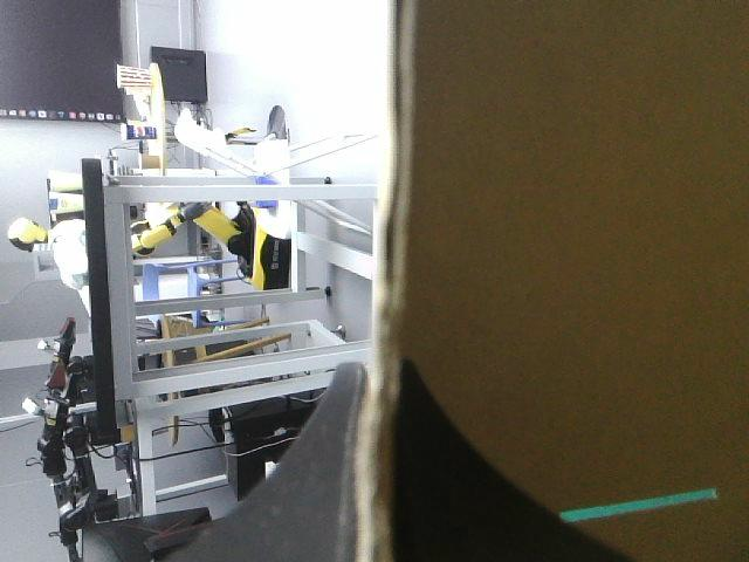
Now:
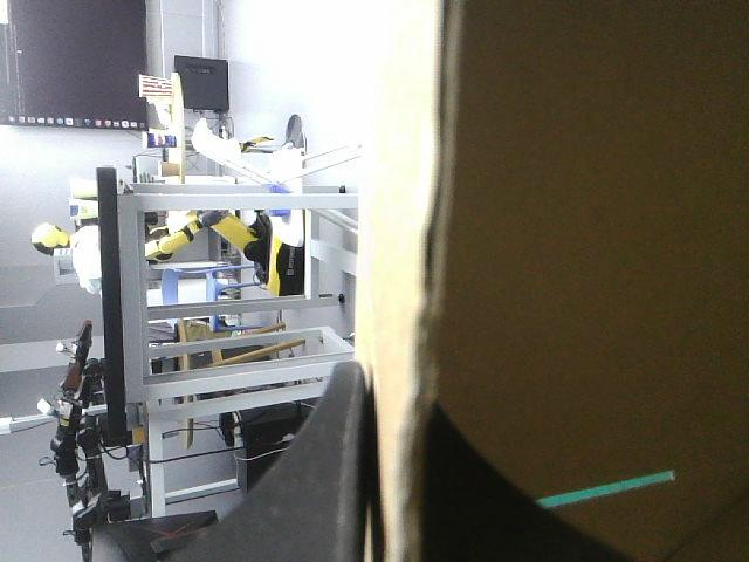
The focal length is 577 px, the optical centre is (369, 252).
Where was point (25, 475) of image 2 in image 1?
[8, 477]
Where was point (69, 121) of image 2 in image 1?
[42, 113]
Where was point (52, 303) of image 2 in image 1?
[29, 301]
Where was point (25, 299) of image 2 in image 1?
[1, 297]
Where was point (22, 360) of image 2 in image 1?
[0, 359]
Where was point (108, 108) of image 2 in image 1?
[82, 100]
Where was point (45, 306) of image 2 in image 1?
[22, 304]
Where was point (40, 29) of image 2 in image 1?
[11, 20]
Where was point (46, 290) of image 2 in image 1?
[23, 288]
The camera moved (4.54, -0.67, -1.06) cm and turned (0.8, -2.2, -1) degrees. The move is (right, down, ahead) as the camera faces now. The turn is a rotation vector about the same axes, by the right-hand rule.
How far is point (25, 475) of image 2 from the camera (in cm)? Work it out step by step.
Match in image 1: (8, 477)
Lens distortion: small
Corrected for the turn = (8, 477) rotated by (-0.8, 2.2, 1) degrees = (32, 475)
Disparity in x = 32 - 25 = 7 px, too small to triangulate
Depth by eye ≈ 298.0 cm
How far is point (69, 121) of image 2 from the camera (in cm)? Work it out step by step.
Match in image 1: (42, 113)
Lens distortion: small
Corrected for the turn = (42, 113) rotated by (-0.8, 2.2, 1) degrees = (74, 119)
Disparity in x = 74 - 69 = 5 px, too small to triangulate
Depth by eye ≈ 404.0 cm
